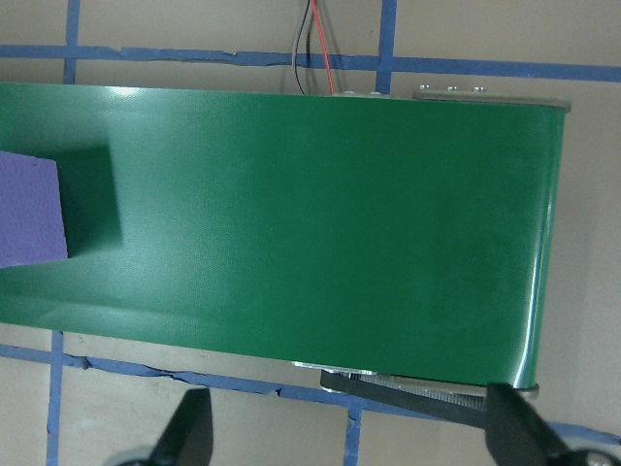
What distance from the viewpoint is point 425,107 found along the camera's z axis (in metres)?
0.239

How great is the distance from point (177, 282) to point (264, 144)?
9.6cm

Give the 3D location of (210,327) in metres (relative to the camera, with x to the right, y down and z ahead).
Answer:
(-0.061, 0.055, 0.261)

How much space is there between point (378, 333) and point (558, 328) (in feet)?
0.461

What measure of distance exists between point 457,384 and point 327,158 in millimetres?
141

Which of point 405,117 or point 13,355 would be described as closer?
point 405,117

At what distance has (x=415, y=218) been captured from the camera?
24.3 centimetres

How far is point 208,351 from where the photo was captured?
0.339m

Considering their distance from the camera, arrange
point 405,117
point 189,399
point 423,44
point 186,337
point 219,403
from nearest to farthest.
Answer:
point 189,399 < point 405,117 < point 186,337 < point 423,44 < point 219,403

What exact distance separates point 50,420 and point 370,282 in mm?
298

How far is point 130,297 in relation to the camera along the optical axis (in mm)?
268

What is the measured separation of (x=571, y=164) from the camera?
11.61 inches

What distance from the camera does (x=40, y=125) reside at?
27.1cm

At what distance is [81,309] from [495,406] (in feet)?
0.785

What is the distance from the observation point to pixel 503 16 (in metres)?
0.296

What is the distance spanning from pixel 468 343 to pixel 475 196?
79 mm

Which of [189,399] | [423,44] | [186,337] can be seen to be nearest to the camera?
[189,399]

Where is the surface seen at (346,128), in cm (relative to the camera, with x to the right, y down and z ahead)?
(1.8, -5.7, 24.5)

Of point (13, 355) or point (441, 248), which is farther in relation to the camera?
point (13, 355)

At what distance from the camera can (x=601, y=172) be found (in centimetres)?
29.3

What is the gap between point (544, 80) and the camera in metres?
0.294

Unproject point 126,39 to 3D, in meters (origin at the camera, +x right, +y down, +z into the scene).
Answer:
(-0.140, -0.144, 0.334)

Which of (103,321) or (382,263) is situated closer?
(382,263)
